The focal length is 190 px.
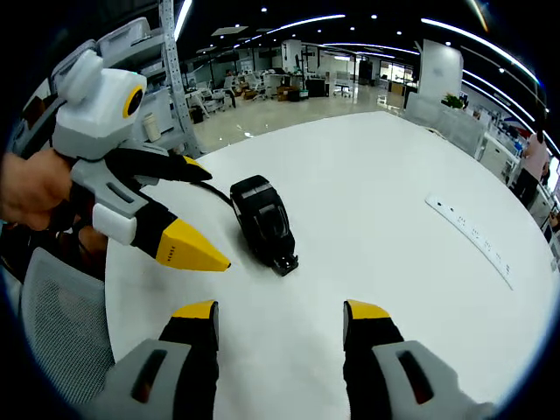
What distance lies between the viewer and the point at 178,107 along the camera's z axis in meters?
0.632

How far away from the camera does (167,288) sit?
0.194 meters

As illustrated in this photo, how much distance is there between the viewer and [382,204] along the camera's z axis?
0.905 feet

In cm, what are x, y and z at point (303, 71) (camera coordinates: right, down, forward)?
(50.7, -374.3, 370.0)

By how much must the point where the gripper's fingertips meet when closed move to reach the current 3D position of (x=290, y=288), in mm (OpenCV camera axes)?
(3, 18, 69)

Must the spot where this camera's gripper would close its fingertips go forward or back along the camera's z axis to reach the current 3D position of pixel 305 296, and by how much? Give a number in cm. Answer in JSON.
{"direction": "forward", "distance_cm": 6.2}

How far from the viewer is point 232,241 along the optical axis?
0.799ft

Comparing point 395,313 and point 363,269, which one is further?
point 363,269

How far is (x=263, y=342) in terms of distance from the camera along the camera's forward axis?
0.153 metres

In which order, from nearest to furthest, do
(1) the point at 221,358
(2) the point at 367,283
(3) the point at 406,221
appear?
(1) the point at 221,358 < (2) the point at 367,283 < (3) the point at 406,221

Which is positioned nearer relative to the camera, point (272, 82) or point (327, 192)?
point (327, 192)

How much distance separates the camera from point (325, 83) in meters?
4.049

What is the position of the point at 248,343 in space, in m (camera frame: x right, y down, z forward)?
(-0.035, 0.128, 0.152)

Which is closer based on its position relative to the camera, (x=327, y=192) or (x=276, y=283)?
(x=276, y=283)

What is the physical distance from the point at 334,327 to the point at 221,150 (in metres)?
0.466

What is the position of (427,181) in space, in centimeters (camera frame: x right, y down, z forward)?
(32.3, -7.8, 31.9)

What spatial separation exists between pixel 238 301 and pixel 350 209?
20.4 centimetres

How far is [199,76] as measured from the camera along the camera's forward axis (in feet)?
12.544

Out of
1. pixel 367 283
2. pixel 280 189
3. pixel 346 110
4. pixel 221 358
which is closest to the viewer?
pixel 221 358

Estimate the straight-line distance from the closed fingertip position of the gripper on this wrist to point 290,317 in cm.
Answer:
6.3

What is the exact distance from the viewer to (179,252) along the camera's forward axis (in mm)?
97

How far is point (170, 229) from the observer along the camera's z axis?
9.6cm

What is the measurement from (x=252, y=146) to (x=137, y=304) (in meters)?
0.421

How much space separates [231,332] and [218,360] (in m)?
0.037

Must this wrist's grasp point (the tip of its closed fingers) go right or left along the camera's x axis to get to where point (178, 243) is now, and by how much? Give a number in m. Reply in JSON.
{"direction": "left", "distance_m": 0.066}

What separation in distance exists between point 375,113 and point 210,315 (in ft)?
3.069

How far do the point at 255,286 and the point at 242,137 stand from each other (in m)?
2.582
